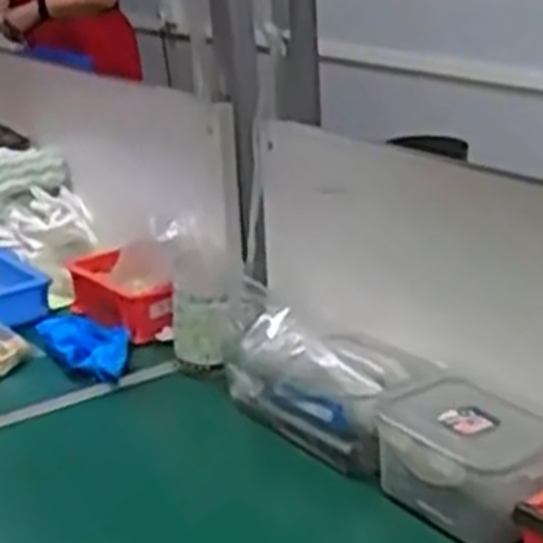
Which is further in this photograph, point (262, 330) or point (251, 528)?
point (262, 330)

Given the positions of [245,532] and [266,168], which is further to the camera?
[266,168]

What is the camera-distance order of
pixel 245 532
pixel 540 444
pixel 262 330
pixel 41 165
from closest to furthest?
pixel 540 444 → pixel 245 532 → pixel 262 330 → pixel 41 165

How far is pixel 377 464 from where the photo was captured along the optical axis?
30.38 inches

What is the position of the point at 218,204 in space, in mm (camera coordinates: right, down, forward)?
(-51, -65, 1027)

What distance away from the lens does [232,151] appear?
1.001m

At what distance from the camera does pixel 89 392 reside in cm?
93.8

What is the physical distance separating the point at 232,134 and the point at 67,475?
0.345 metres

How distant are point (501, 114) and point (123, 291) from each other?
932 millimetres

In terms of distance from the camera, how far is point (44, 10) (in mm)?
2667

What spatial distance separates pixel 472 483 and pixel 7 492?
36.9 centimetres

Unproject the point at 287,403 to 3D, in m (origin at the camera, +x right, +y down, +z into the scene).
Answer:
(0.012, 0.102, 0.830)

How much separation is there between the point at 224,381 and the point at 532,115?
1.081 meters

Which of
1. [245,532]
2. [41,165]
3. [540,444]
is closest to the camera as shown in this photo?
[540,444]

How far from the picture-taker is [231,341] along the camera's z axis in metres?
0.908

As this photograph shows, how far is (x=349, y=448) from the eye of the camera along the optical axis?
799mm

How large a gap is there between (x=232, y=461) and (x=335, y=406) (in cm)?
10.3

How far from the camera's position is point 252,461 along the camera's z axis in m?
0.832

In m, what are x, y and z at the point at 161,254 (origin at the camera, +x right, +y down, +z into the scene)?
(-0.107, -0.017, 1.040)

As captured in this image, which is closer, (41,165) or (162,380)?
(162,380)

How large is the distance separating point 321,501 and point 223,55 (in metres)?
0.432

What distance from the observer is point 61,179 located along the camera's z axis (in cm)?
128.3

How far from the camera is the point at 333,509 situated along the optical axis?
0.785 meters
